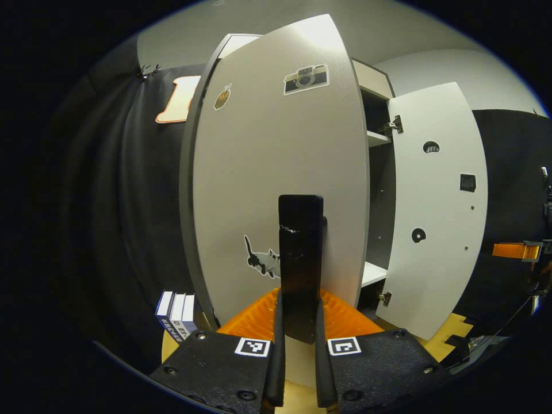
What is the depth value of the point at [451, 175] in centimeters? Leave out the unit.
21.5

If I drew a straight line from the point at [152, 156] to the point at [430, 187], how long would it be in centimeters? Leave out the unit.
81.3

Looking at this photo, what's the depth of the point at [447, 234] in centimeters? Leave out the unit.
22.6

